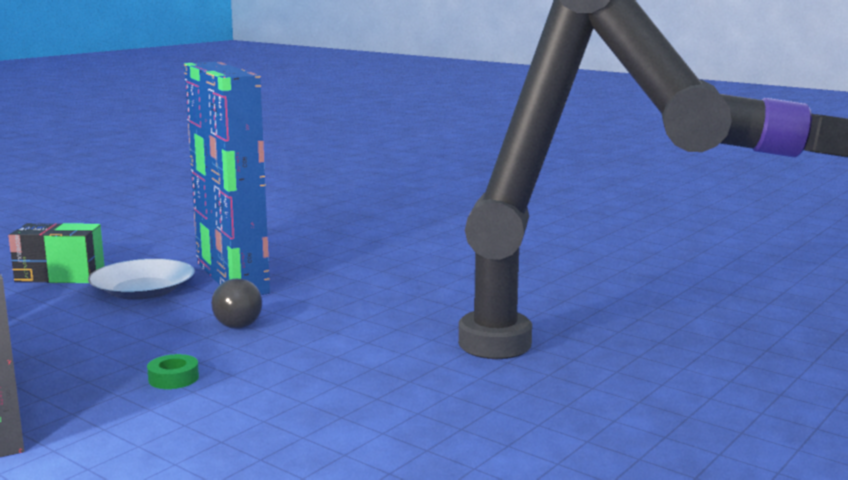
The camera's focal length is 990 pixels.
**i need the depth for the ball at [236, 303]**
It's about 127 centimeters away.

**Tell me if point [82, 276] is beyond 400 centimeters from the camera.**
no

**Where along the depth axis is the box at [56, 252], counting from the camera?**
The depth is 148 centimeters.

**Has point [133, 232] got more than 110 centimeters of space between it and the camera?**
yes

